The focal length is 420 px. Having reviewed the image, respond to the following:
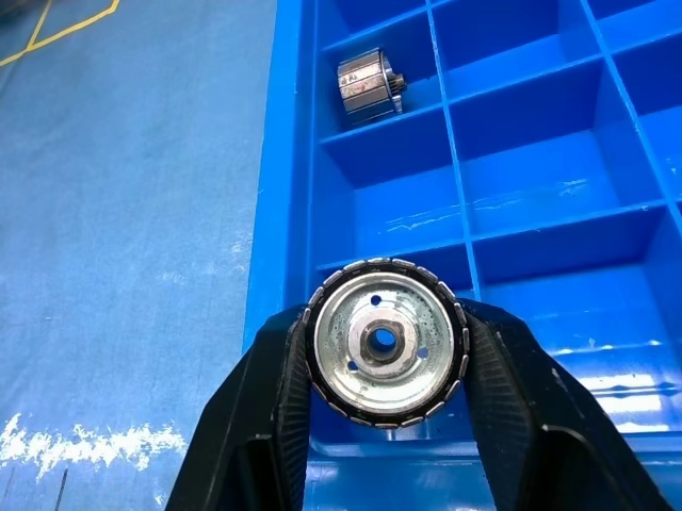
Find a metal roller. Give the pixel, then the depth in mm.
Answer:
(387, 344), 99 mm

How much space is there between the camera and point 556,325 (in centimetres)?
14.1

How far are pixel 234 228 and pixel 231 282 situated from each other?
0.107ft

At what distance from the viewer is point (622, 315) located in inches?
5.31

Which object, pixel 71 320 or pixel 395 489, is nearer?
pixel 395 489

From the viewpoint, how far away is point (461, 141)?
169mm

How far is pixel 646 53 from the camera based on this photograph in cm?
13.5

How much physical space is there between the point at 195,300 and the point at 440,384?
0.161 meters

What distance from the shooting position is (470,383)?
93mm

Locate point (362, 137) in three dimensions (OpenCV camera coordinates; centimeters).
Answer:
(0.8, -4.8, 16.5)

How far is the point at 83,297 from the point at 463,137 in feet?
0.775

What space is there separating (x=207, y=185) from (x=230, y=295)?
79mm

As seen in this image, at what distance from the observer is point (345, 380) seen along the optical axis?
97 millimetres

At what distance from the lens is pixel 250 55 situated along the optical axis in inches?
11.31

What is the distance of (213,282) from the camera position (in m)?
0.219

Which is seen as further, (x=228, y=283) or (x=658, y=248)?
(x=228, y=283)

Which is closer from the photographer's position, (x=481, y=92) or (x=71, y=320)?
(x=481, y=92)

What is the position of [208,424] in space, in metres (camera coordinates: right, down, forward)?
(-0.022, 0.027, 0.068)
